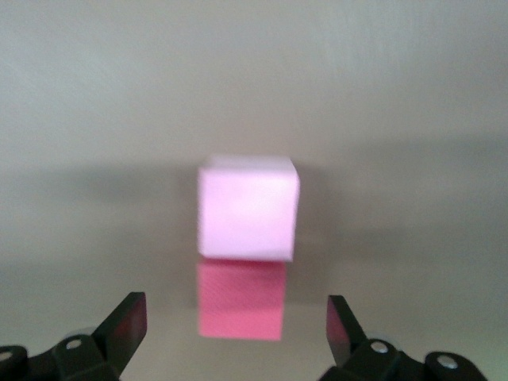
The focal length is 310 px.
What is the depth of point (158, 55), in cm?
23.2
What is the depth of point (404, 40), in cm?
22.7
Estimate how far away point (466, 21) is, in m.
0.223
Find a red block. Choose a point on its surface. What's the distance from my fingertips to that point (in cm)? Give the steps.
Where the fingertips would meet: at (237, 310), depth ≈ 16.4 cm
Red block: at (241, 300), depth ≈ 22.0 cm
Ahead = object depth - fingertip depth = 22.0 - 16.4 = 5.6 cm
Right of the fingertips ≈ 0.0 cm
Down from the fingertips ≈ 1.4 cm
Total distance = √(ahead² + right² + down²) = √(5.6² + 0.0² + 1.4²) = 5.8 cm
